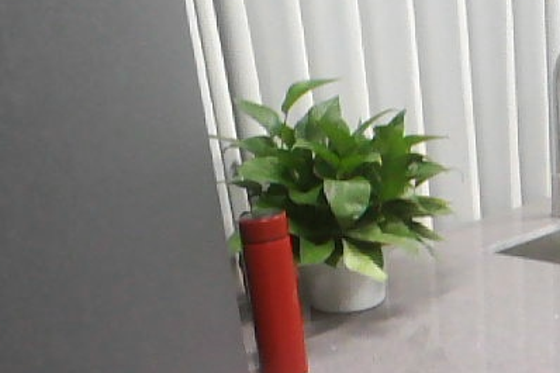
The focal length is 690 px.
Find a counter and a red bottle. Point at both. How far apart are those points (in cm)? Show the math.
Counter: at (473, 368), depth: about 92.7 cm
Red bottle: at (275, 299), depth: about 95.9 cm
Gap across the image: about 28.1 cm
Depth gap = 95.9 - 92.7 = 3.2 cm
Distance = sqrt(gap across the image^2 + depth gap^2) = sqrt(28.1^2 + 3.2^2) = 28.3 cm
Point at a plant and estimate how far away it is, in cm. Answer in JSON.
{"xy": [339, 199], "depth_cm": 107.2}
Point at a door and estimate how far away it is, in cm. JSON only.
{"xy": [10, 241], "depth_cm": 41.0}
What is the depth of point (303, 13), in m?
1.37
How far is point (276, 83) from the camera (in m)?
1.36
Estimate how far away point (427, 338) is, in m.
1.03
